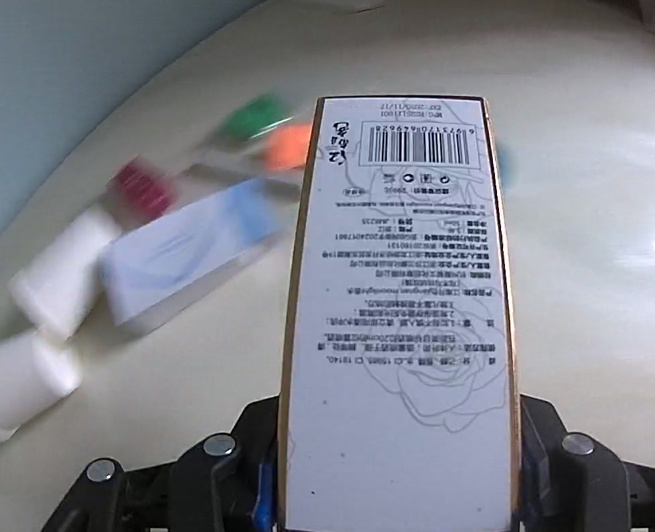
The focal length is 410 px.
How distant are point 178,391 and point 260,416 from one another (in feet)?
0.624

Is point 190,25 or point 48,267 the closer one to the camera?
point 48,267

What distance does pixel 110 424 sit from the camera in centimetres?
24.9

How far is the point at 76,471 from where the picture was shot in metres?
0.236

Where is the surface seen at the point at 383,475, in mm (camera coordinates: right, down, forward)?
(9, 37, 66)

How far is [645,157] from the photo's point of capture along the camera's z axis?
0.863 feet

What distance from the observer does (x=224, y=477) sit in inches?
2.78

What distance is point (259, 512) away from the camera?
0.065 metres

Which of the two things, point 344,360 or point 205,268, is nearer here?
point 344,360

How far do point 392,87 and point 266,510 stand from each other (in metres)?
0.363

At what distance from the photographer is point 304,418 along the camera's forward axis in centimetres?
7.3

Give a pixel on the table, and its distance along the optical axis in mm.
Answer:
(633, 226), 237 mm

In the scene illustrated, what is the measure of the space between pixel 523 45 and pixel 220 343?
0.408 meters

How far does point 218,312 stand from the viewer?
27.3cm

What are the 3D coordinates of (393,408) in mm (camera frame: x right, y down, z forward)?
(11, 26, 71)

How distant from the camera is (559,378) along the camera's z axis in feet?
0.667

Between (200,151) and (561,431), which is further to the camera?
(200,151)

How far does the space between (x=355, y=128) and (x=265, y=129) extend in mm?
271
